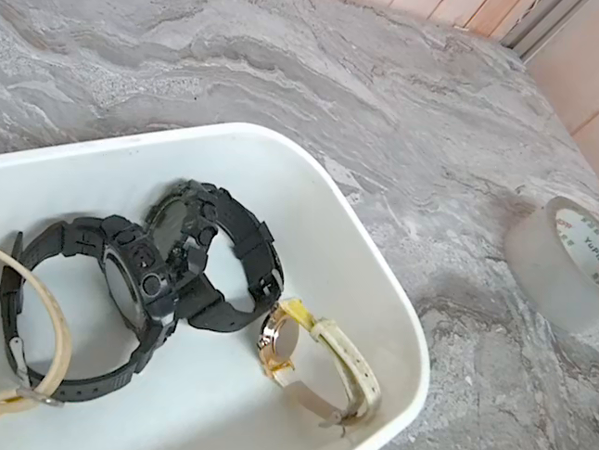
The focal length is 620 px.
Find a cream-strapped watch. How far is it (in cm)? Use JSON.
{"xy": [288, 316], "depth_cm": 32.4}
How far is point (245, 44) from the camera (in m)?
0.493
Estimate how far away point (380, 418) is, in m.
0.286
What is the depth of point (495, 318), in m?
0.459
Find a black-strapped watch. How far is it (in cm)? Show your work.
Pixel: (196, 208)
Opposite edges: (192, 181), (242, 328)
Apparent size = sqrt((242 - 192)^2 + (328 - 181)^2) = 155 px
Real size ≈ 7.3 cm
Distance = focal length * real size / apparent size = 620 * 7.3 / 155 = 29.2 cm
